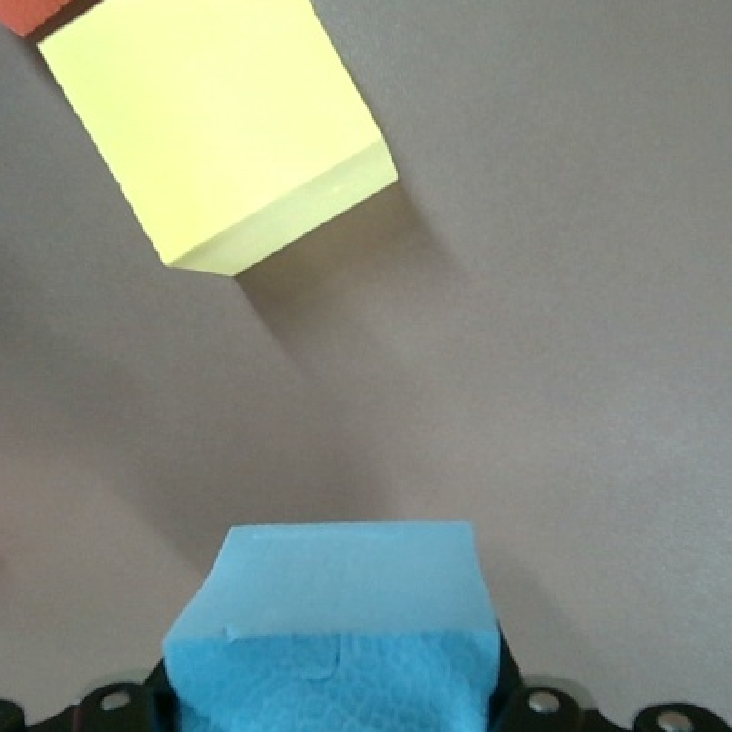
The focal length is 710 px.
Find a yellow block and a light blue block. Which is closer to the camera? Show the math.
Yellow block: at (209, 88), depth ≈ 16.3 cm
Light blue block: at (331, 656), depth ≈ 11.6 cm
Depths: 11.6 < 16.3
Answer: light blue block
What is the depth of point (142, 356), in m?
0.235
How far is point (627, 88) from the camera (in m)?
0.213
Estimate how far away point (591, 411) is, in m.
0.226
